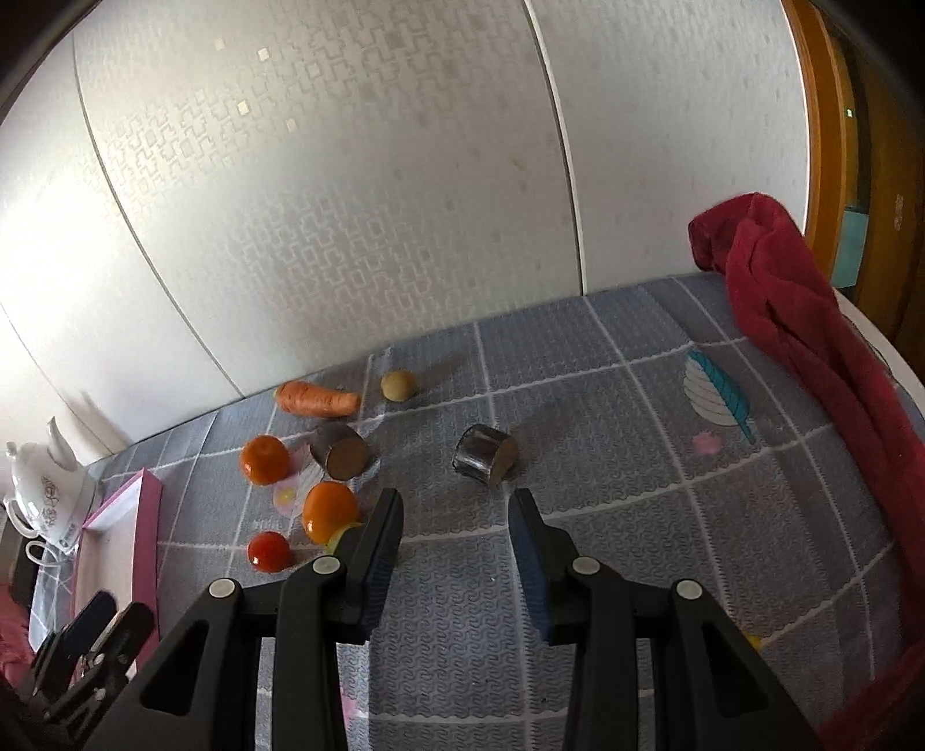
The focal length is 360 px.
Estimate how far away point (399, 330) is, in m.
0.339
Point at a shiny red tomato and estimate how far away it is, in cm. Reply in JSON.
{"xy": [269, 550], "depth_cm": 19.4}
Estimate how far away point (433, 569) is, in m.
0.183
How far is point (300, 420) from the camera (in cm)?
30.7
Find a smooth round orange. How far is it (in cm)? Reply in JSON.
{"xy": [265, 460], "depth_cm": 24.4}
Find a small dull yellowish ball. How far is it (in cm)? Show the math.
Location: (399, 386)
Opposite edges: (381, 390), (417, 382)
Size in the image = sqrt((417 - 381)^2 + (390 - 382)^2) = 37 px
Actual size: about 2.9 cm
Depth = focal length * actual size / size in the image = 360 * 2.9 / 37 = 28.2 cm
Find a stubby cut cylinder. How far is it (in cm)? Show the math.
Location: (485, 460)
Opposite edges: (475, 479), (497, 428)
Size in the image = sqrt((497 - 475)^2 + (479 - 428)^2) = 56 px
Actual size: about 3.1 cm
Depth = focal length * actual size / size in the image = 360 * 3.1 / 56 = 19.9 cm
